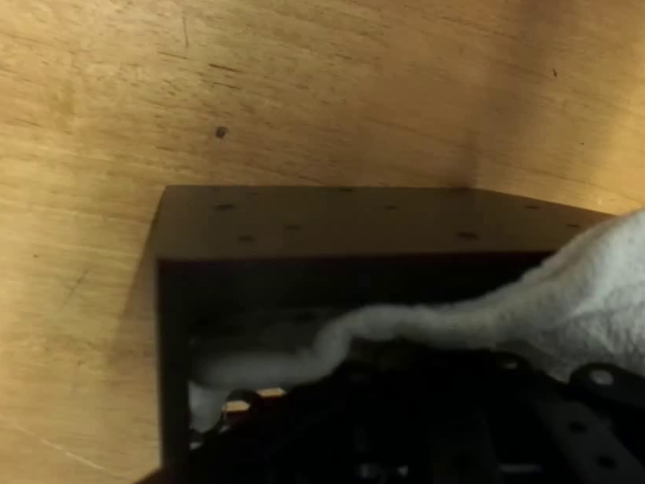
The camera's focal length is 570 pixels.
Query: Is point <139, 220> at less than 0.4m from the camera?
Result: Yes
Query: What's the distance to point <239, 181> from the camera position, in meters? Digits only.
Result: 0.232
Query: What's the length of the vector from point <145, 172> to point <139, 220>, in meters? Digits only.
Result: 0.019
